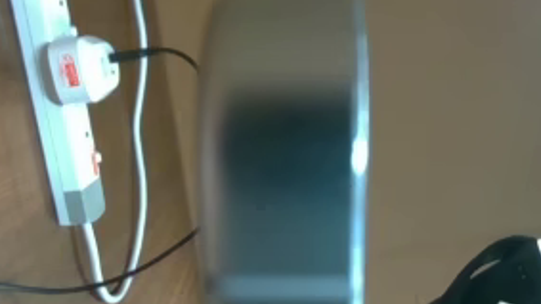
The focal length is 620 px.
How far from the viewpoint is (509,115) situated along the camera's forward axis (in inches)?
33.83

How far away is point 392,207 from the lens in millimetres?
903

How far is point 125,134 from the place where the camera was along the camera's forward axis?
688mm

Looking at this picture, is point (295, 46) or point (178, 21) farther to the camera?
point (178, 21)

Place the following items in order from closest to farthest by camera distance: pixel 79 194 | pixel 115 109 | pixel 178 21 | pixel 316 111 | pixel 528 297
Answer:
1. pixel 316 111
2. pixel 528 297
3. pixel 79 194
4. pixel 115 109
5. pixel 178 21

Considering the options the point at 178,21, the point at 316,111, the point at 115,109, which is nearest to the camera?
the point at 316,111

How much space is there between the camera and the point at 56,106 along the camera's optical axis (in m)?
0.488

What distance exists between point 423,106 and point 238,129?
2.771ft

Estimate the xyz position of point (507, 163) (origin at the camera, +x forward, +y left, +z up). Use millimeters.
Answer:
(876, -343, -17)

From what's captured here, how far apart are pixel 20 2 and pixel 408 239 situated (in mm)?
639

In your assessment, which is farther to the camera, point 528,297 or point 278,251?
point 528,297

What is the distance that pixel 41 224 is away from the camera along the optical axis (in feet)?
1.559

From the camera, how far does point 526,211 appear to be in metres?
0.895

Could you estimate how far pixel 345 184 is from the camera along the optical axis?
0.049 m

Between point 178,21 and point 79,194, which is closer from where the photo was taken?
point 79,194

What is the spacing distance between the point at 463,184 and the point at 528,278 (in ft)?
2.175

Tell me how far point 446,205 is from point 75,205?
572mm

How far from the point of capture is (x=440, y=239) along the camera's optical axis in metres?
0.913

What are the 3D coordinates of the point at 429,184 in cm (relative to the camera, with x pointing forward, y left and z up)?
(89.1, -23.2, -4.8)

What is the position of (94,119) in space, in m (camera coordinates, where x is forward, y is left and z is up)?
(0.606, 0.167, 0.030)

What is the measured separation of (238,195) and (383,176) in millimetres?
860

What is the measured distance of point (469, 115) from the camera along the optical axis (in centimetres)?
86.2
